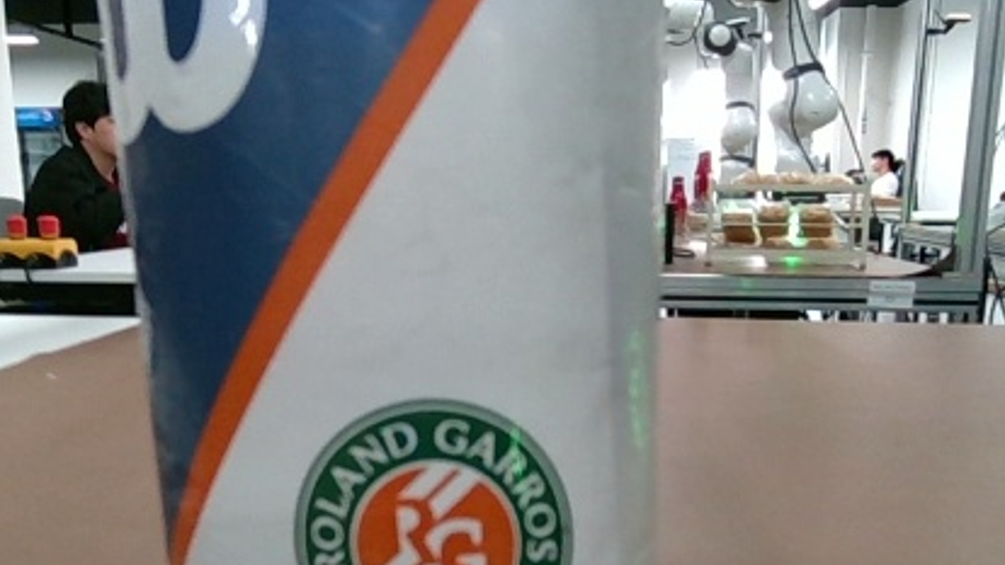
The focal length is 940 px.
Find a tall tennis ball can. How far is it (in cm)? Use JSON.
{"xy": [406, 355], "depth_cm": 10.1}
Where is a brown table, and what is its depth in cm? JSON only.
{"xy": [977, 551], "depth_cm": 41.8}
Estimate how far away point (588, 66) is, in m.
0.10
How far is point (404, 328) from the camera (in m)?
0.10
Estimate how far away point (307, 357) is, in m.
0.10
